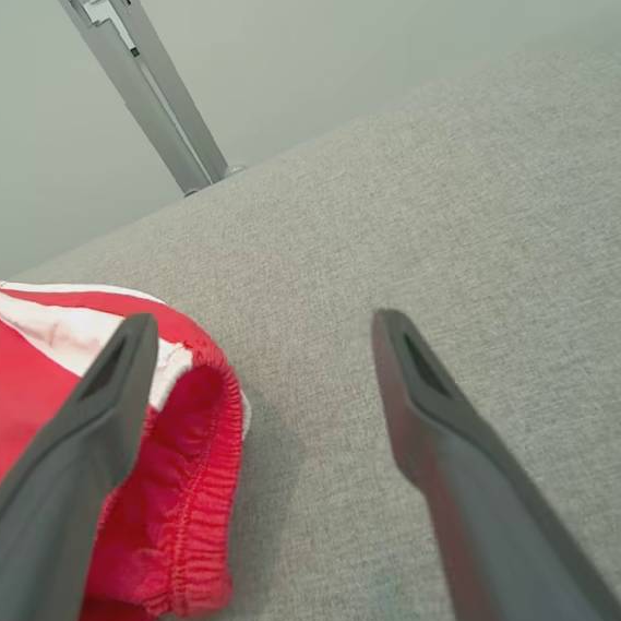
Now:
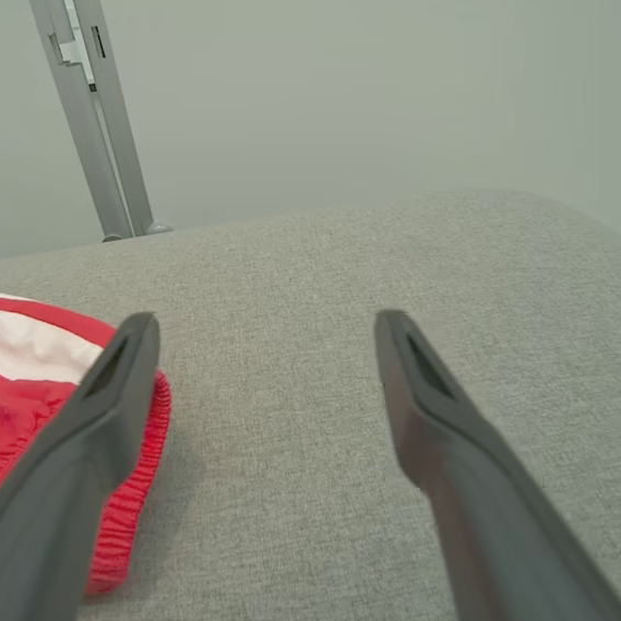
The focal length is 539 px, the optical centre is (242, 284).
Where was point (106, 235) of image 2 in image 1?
[183, 190]
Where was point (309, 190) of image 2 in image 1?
[387, 80]
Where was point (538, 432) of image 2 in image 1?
out of view
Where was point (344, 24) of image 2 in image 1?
out of view
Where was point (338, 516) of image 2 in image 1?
hidden
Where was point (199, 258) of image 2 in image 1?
[266, 195]
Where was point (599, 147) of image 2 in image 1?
out of view
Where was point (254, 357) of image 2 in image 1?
[343, 300]
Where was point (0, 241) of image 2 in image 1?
[88, 223]
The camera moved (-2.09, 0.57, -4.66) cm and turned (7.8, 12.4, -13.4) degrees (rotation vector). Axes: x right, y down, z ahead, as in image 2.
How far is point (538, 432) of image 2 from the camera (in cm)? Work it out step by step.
In image 1: out of view, so can't triangulate
Depth ≈ 23.9 cm
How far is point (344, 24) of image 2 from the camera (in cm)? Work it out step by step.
In image 1: out of view, so can't triangulate
Depth ≈ 64.6 cm
